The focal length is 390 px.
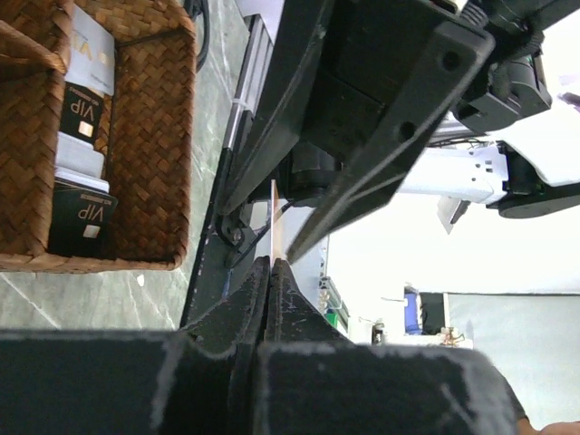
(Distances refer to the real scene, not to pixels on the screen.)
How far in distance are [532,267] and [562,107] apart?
2151 millimetres

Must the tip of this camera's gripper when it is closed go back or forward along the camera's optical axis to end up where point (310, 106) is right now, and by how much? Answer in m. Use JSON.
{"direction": "forward", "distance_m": 0.067}

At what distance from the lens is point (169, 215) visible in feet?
0.91

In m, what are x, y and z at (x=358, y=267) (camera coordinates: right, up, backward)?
(0.393, -0.289, -2.247)

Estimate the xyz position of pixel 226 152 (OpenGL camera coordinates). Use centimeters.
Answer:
(-8.3, 8.4, -51.1)

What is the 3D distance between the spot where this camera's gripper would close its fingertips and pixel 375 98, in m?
0.10

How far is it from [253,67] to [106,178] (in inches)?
15.03

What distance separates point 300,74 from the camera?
0.590 ft

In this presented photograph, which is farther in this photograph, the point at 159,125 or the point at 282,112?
the point at 159,125

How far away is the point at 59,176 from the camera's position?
0.762 ft

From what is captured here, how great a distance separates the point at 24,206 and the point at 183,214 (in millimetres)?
110

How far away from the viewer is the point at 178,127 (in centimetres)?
28.6

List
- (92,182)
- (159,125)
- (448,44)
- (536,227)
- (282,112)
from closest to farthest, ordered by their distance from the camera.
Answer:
(448,44), (282,112), (92,182), (159,125), (536,227)

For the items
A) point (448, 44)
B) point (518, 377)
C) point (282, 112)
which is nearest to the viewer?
point (448, 44)

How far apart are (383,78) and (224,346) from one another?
158 millimetres

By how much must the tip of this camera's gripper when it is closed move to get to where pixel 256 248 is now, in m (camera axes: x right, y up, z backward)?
(-0.043, -0.027, -0.422)

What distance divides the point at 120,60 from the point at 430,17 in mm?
256

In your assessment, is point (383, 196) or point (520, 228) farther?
point (520, 228)

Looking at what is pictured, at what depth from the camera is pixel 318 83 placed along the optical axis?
0.673ft

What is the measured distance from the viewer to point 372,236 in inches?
73.65

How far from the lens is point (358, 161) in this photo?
177 mm

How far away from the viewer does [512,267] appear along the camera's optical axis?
85.18 inches

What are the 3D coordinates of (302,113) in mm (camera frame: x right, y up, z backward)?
(6, 55, -207)

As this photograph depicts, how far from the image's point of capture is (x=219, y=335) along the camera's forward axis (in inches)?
2.99

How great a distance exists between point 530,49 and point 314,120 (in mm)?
143

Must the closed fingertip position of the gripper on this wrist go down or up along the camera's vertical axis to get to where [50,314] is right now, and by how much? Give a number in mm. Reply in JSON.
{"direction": "down", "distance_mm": 45}

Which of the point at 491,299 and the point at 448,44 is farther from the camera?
the point at 491,299
